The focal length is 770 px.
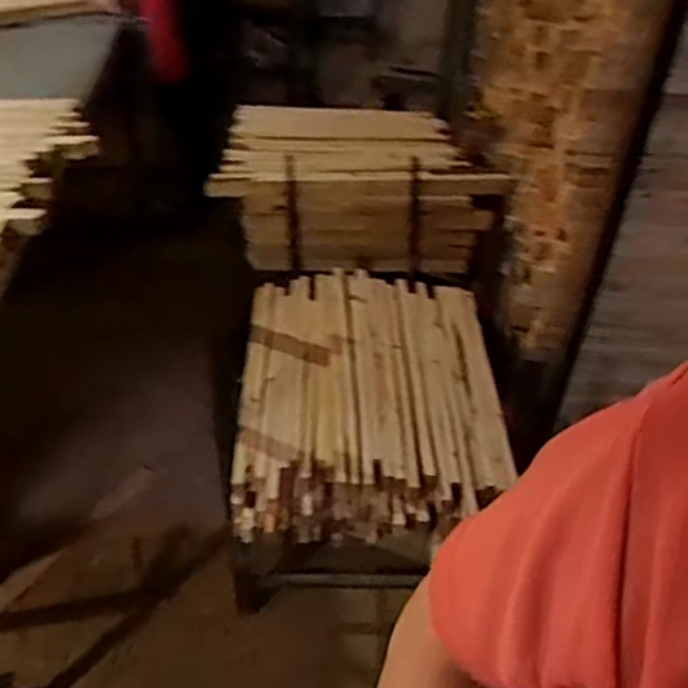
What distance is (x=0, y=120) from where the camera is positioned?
1711 mm

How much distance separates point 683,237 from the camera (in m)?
1.25

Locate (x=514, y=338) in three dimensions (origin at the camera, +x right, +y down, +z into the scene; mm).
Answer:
(338, -12, 1522)

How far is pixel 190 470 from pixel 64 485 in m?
0.56

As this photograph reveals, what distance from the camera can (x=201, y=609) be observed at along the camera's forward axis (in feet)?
5.08

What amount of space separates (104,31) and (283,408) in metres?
1.58

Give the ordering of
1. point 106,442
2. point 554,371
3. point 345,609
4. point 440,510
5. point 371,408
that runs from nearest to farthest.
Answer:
point 440,510 → point 371,408 → point 554,371 → point 345,609 → point 106,442

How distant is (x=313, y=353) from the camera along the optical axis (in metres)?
1.38

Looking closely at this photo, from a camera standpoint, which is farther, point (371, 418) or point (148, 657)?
point (148, 657)

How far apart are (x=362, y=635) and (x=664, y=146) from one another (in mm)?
1076

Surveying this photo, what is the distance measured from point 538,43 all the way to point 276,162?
23.13 inches

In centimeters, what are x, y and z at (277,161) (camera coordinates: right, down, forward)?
(-14.4, -39.5, 165.4)

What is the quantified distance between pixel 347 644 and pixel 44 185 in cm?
110.6

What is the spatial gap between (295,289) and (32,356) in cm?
92.7

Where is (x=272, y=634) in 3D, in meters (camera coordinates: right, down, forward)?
(-0.145, 0.588, 1.549)

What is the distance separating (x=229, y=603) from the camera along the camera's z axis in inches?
61.19

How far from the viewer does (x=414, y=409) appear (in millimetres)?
1250

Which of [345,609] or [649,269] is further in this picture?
[345,609]

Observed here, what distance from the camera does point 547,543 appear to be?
297 mm

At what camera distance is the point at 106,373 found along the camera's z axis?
2.12 meters

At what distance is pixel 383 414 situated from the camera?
4.062ft

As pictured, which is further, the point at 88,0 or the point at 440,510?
the point at 88,0

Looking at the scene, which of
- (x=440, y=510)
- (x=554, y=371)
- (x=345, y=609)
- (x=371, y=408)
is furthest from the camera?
(x=345, y=609)
